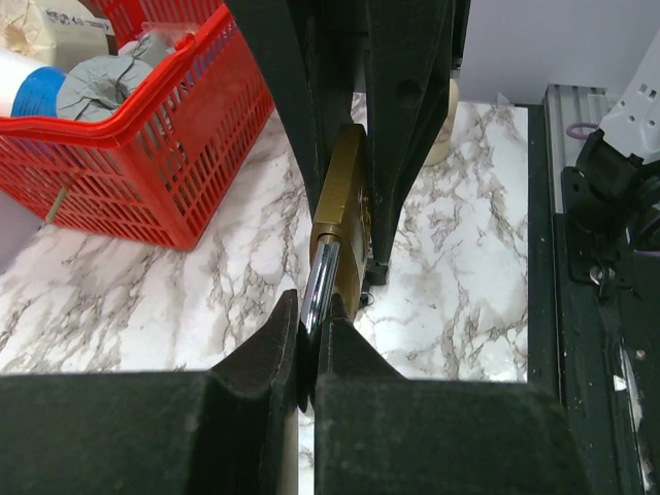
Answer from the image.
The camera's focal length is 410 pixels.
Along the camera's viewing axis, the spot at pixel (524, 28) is 64.0cm out.
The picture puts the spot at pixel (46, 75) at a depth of 42.5cm.
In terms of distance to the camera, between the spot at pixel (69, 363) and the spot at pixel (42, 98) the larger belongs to the spot at pixel (69, 363).
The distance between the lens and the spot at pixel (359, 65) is 16.5cm.
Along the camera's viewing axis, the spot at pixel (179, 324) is 50.0cm out.
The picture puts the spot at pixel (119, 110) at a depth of 35.3cm.
